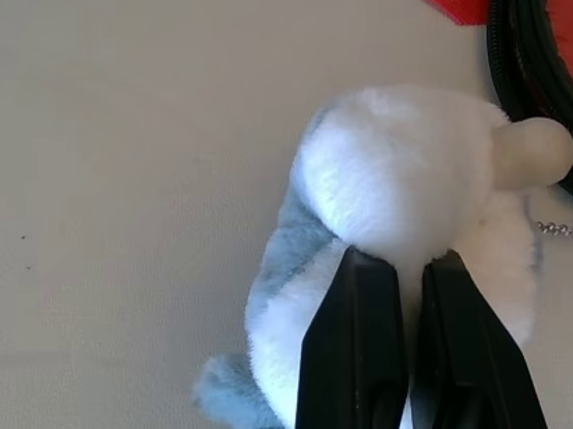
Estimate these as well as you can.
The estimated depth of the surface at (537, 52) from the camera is 7 inches.
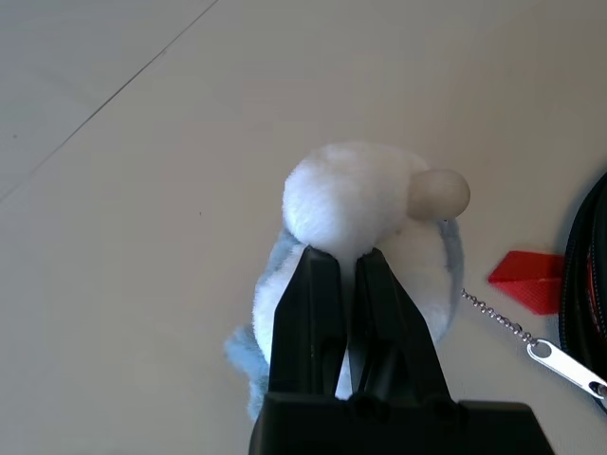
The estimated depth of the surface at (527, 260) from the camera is 7 inches.
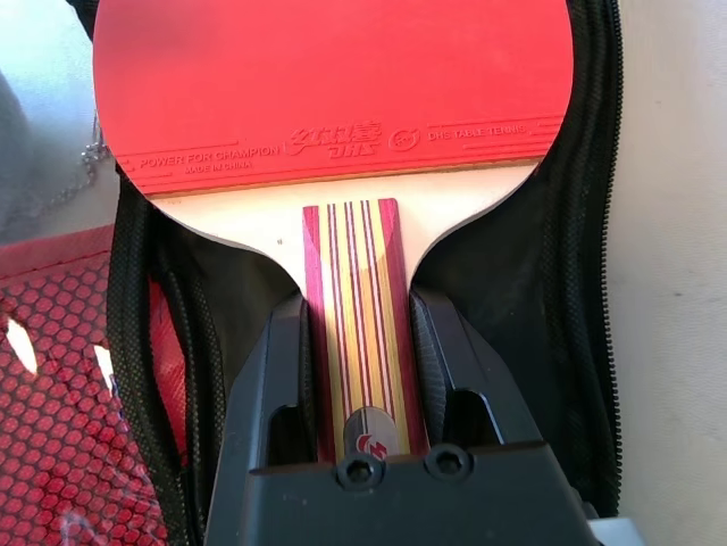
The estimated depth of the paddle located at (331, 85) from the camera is 5 inches.
